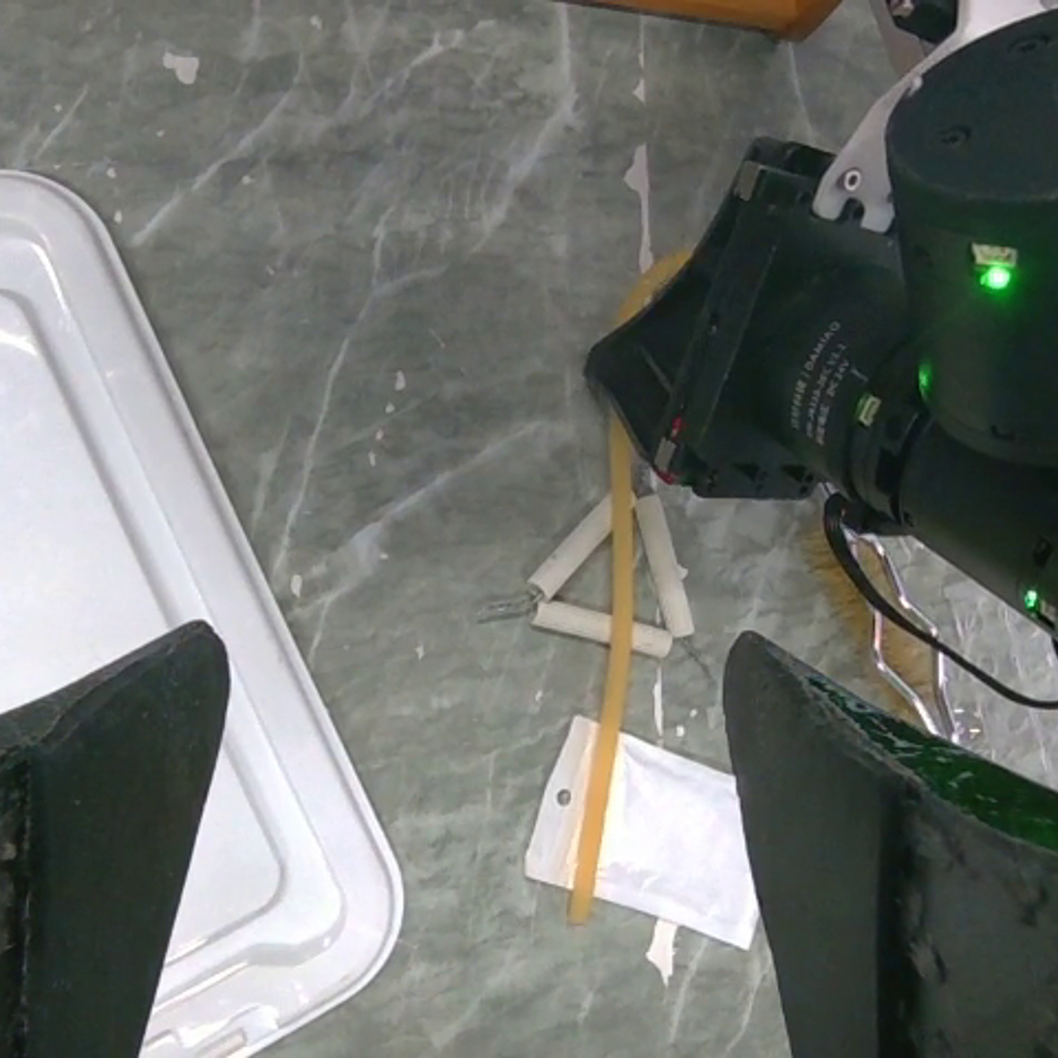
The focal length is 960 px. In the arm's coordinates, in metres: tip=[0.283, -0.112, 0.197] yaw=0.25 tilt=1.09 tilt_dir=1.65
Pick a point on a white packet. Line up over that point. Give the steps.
White packet: at (673, 858)
Spot straight below the gripper: (322, 674)
Error right in the image ≈ 0.131 m
Error up in the image ≈ -0.065 m
Image right, in the arm's axes = (cos(yaw), sin(yaw)) = (cos(0.25), sin(0.25)) = (0.969, 0.247)
Image up, in the arm's axes = (-sin(yaw), cos(yaw)) = (-0.247, 0.969)
Move = error right · image right + error up · image up = 0.131 · (0.969, 0.247) + (-0.065) · (-0.247, 0.969) = (0.143, -0.031) m
New position = tip + move = (0.283, -0.112) + (0.143, -0.031) = (0.426, -0.143) m
Distance to move = √(0.143² + (-0.031)²) = 0.146 m
Lined up before the move (within 0.02 m)? 0.146 ≥ 0.02, so no
